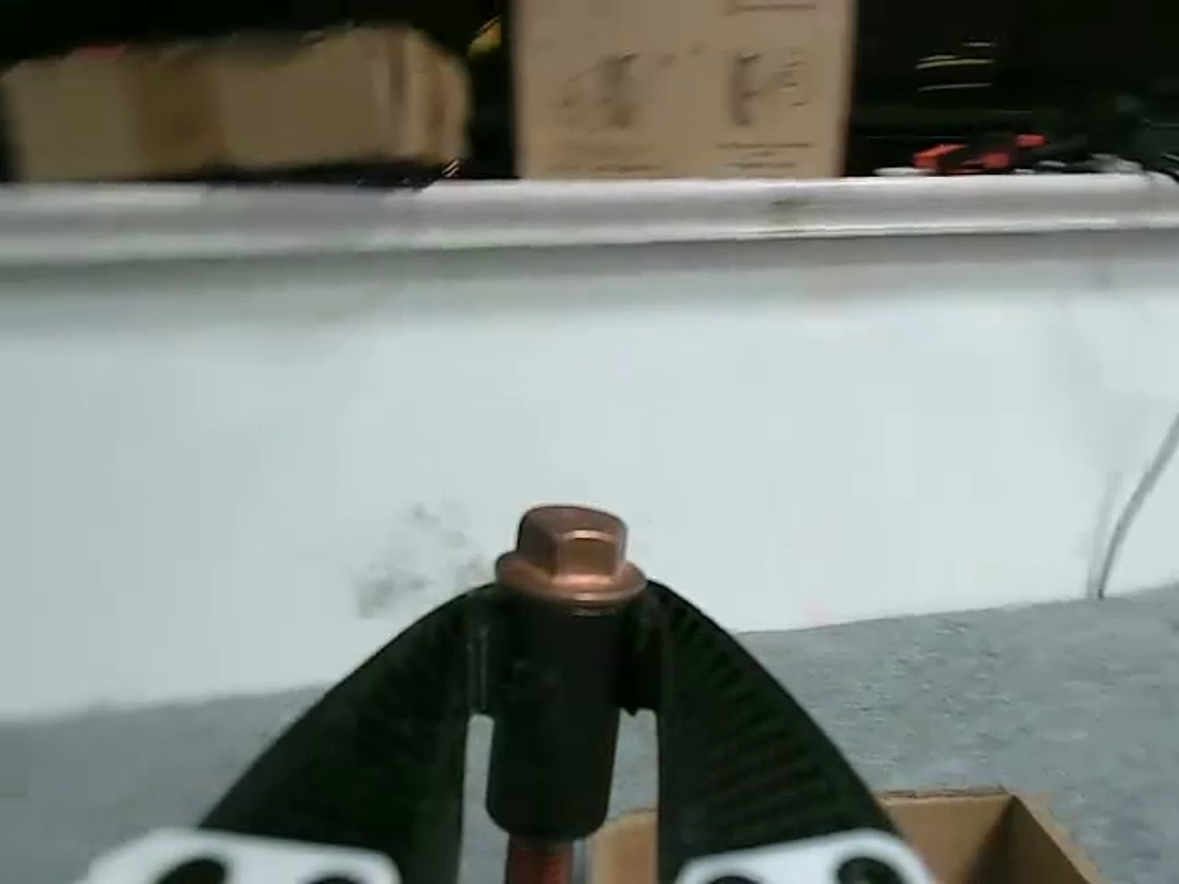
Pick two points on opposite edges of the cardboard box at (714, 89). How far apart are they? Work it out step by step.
True size ≈ 18.6 cm
Edge pixels: (516, 89), (850, 89)
Size in pixels = 850 − 516 = 334 px
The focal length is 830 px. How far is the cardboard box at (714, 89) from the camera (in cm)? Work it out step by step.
Distance = focal length × true size ÷ size in pixels = 830 × 18.6 ÷ 334 = 46.2 cm
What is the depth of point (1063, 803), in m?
0.344
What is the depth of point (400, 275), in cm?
42.5
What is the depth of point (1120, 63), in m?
0.583
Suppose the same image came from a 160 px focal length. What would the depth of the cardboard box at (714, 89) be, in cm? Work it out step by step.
Distance = focal length × true size ÷ size in pixels = 160 × 18.6 ÷ 334 = 8.9 cm
